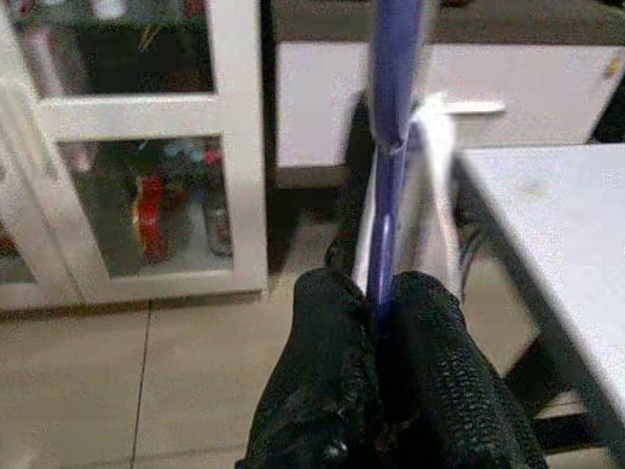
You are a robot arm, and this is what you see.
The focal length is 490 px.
Seen from the camera, of the spot at pixel <50, 30> and the spot at pixel <386, 122> the further one is the spot at pixel <50, 30>.
Between the spot at pixel <605, 88> and the spot at pixel <423, 336>, the one that lies farther from the camera is the spot at pixel <605, 88>.
Relative to the camera, the spot at pixel <388, 310> sits at a depth of 8.2 cm.
Looking through the camera, the spot at pixel <51, 453> is about 86.3 cm away.
As the crow flies, the spot at pixel <423, 336> to the spot at pixel <48, 427> is 101.2 cm.
The picture puts the spot at pixel <48, 427> at a depth of 89.1 cm.
A straight line from the spot at pixel <388, 310> to the spot at pixel <51, 453> would be 98.3 cm long.
The distance of the spot at pixel <50, 30> from the spot at pixel <386, 122> is about 78.5 cm.
